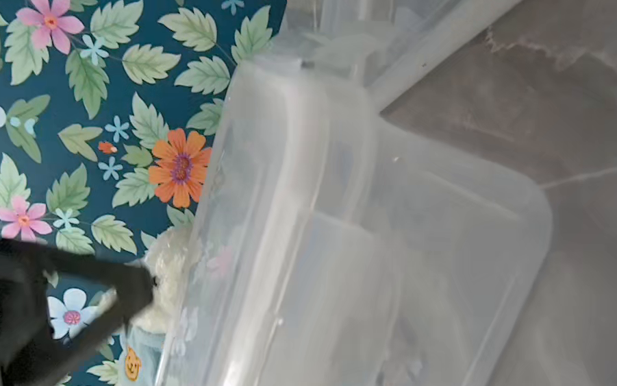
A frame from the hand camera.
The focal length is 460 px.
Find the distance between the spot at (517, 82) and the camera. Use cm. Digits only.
15.9
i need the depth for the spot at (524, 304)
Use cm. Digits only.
13.3
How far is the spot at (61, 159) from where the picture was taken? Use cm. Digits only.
59.3
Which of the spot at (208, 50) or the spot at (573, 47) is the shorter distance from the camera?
spot at (573, 47)
